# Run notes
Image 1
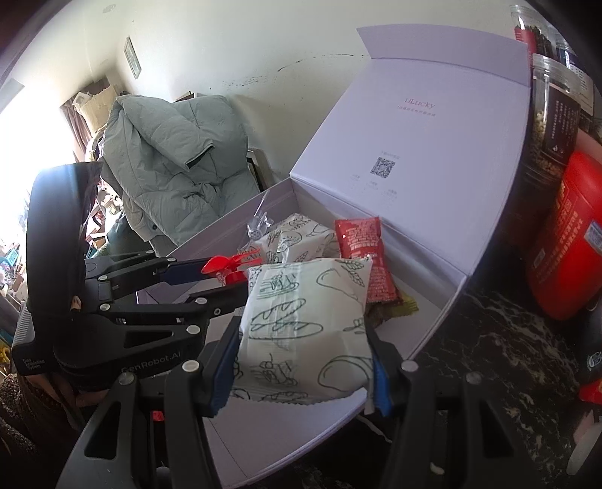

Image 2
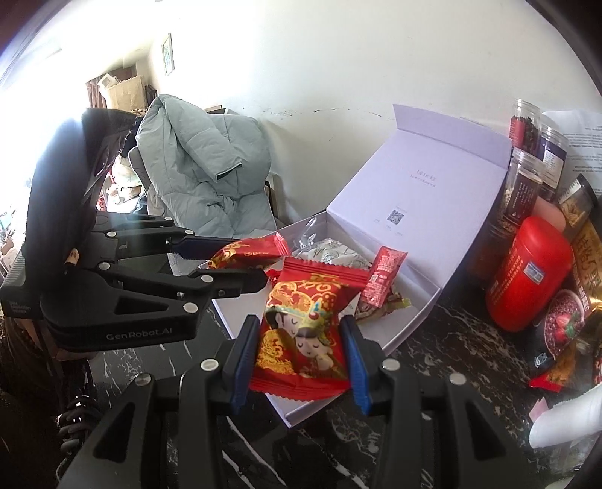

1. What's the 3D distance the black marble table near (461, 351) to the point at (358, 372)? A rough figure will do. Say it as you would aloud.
twenty-five centimetres
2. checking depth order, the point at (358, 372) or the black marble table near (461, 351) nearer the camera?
the point at (358, 372)
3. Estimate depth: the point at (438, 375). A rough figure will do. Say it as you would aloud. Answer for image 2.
twenty-one centimetres
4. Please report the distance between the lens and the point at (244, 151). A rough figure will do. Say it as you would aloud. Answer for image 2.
seventy-six centimetres
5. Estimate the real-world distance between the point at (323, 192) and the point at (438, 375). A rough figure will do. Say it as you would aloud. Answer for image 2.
sixty-six centimetres
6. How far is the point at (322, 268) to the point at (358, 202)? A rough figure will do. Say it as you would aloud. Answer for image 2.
twenty-five centimetres
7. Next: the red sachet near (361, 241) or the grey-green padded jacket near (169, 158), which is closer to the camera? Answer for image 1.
the red sachet
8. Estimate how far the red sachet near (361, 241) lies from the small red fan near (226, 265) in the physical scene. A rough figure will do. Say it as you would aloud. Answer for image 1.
ten centimetres
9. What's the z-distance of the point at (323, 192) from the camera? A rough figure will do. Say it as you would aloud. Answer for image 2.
seventy-five centimetres
